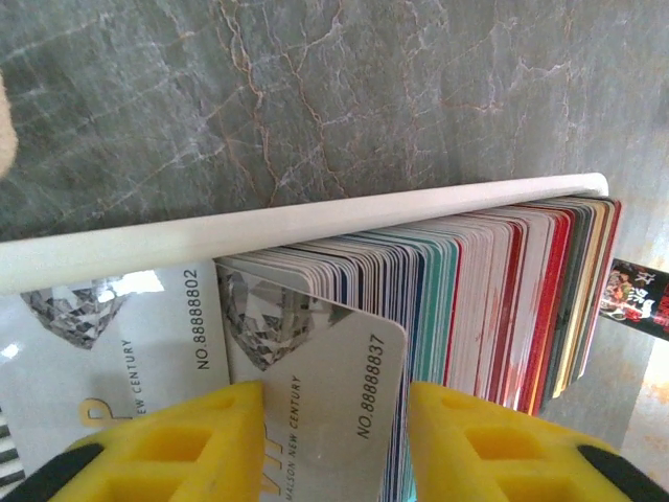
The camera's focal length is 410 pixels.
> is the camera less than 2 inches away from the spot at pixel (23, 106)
No
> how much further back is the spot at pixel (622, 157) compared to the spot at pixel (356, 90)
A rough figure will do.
5 inches
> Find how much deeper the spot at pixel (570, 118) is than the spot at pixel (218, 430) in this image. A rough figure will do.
6 inches
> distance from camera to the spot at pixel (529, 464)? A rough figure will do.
2 inches
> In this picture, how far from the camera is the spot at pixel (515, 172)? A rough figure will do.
8 inches
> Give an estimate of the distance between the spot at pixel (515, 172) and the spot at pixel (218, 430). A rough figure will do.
7 inches
